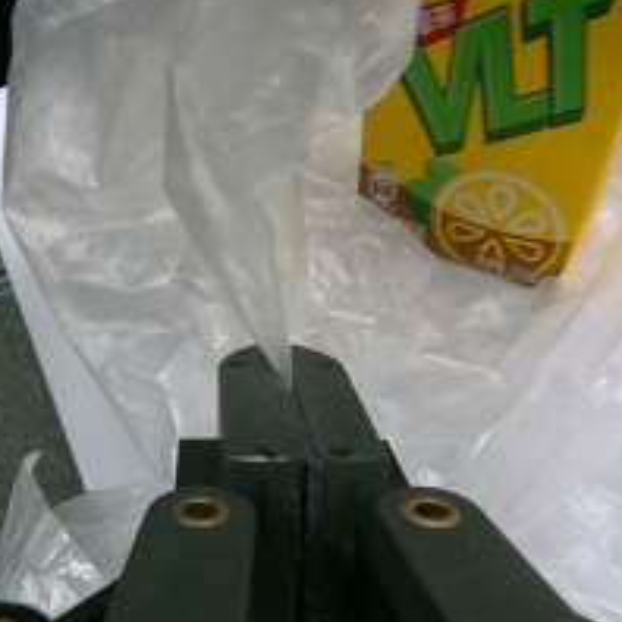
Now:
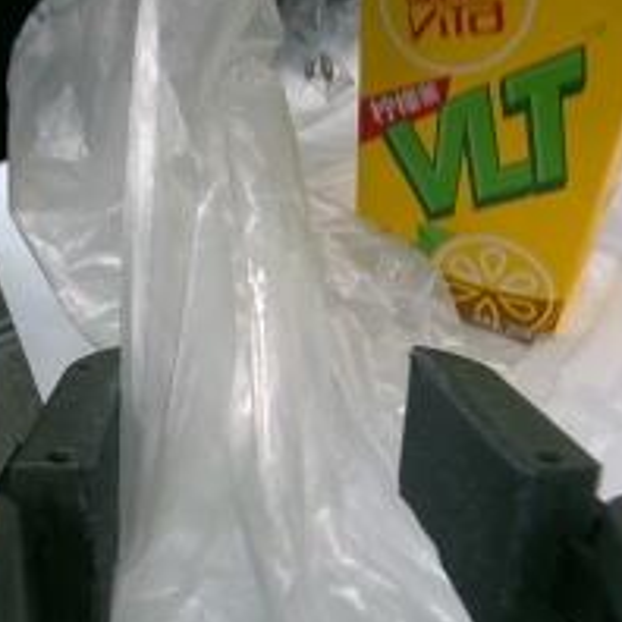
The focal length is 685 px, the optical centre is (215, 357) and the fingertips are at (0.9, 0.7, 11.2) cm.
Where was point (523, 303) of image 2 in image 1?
[529, 244]
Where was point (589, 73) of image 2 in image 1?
out of view
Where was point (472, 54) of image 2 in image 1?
out of view
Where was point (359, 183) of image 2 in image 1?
[365, 116]
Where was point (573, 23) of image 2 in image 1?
out of view
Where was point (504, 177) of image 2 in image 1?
[518, 108]
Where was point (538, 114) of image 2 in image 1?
[560, 39]
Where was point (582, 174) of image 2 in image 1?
[601, 106]
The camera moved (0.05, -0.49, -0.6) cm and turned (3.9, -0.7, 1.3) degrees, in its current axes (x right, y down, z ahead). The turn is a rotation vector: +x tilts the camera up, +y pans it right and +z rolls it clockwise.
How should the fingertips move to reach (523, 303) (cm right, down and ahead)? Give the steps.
Same point in image 1: (529, 244)
Lens distortion: small
With the camera's turn undone = (529, 244) rotated by (-3.9, 0.7, -1.3) degrees = (534, 284)
Parallax in y = 284 − 303 = -19 px
Pixels from centre = 284 − 357 = -73 px
Depth = (focal length × move down − pixels from centre × move ahead) ÷ parallax = (685 × (-0.49) − (-73) × (-0.6)) ÷ (-19) = (-335.65 − 43.8) ÷ (-19) = -379.45 ÷ (-19) = 20.0 cm
Right of the camera = (x − centre x) × depth ÷ focal length = (523 − 215) × 20.0 ÷ 685 = 9.0 cm
Down from the camera = (y − centre y) × depth ÷ focal length = (303 − 357) × 20.0 ÷ 685 = -1.6 cm
Offset = (right, down, depth) − fingertips = (9.0, -1.6, 20.0) − (0.9, 0.7, 11.2) = (8.1, -2.3, 8.8) cm
Would closing now pinch that exact spot? no
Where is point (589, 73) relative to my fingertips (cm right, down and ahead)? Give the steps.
Same point in image 1: out of view, so can't triangulate
Estimated depth ≈ 14.7 cm
Right of the camera = (x − centre x) × depth ÷ focal length = (589 − 215) × 14.7 ÷ 685 = 8.0 cm
Down from the camera = (y − centre y) × depth ÷ focal length = (73 − 357) × 14.7 ÷ 685 = -6.1 cm
Offset = (right, down, depth) − fingertips = (8.0, -6.1, 14.7) − (0.9, 0.7, 11.2) = (7.1, -6.8, 3.5) cm
Would closing now pinch that exact spot? no
